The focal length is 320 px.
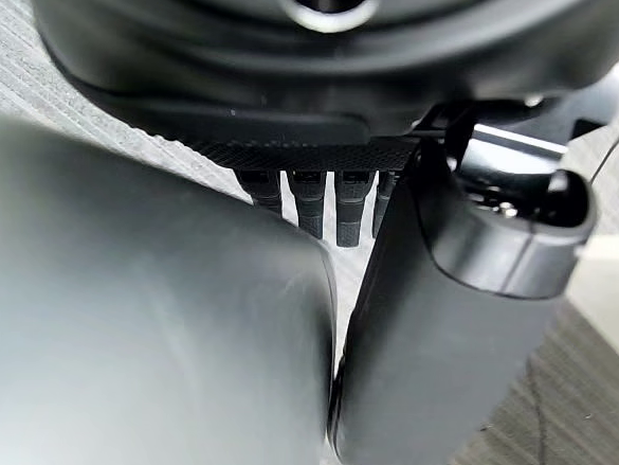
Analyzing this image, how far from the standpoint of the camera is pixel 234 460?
7.0cm

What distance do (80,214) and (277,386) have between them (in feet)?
0.192

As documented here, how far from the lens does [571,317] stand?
73.6 cm

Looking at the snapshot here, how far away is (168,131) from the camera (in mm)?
66

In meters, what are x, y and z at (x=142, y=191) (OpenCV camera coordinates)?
(-0.038, -0.009, 0.077)

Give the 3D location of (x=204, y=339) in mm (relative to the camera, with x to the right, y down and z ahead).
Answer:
(-22, 23, 71)

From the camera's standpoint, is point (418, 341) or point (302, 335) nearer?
point (418, 341)

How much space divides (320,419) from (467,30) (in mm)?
103

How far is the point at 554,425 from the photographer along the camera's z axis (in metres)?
0.737

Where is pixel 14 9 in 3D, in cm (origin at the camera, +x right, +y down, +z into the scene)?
(-47.4, -35.9, 54.5)

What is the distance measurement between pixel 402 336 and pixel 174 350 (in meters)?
0.047

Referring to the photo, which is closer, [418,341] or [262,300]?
[418,341]

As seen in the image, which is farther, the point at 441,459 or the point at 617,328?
the point at 617,328

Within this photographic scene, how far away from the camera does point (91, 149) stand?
0.247 feet

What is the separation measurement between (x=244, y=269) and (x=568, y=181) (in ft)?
0.246

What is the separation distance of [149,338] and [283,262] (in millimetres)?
46

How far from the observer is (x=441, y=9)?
0.040 meters

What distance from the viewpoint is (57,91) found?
56.0 centimetres

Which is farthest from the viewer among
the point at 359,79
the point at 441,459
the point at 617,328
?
the point at 617,328

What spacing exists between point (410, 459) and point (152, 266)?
91 millimetres

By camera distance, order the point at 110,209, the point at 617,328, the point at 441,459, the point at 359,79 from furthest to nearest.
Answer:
the point at 617,328
the point at 441,459
the point at 110,209
the point at 359,79

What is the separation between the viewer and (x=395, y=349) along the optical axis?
7.2cm

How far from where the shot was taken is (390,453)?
0.307ft
